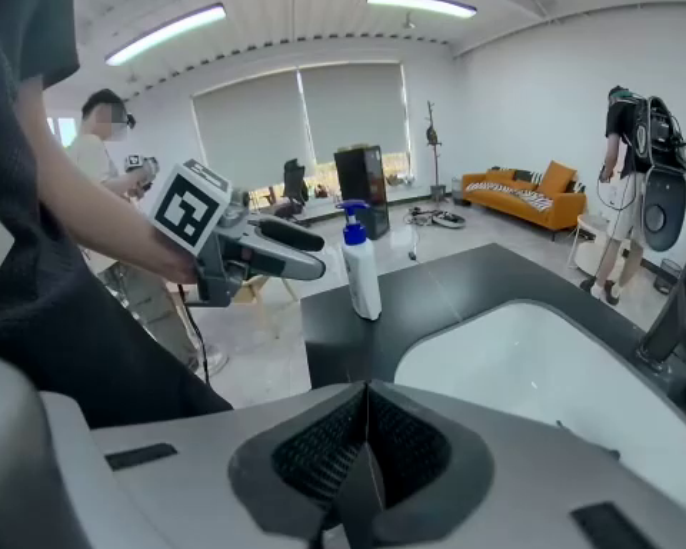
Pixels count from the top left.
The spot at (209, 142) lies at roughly two hundred ninety-three centimetres from the camera.
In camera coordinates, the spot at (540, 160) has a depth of one hundred ninety-seven centimetres.
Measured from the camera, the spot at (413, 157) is three hundred forty-five centimetres away.
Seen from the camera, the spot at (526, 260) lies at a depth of thirty-seven centimetres.
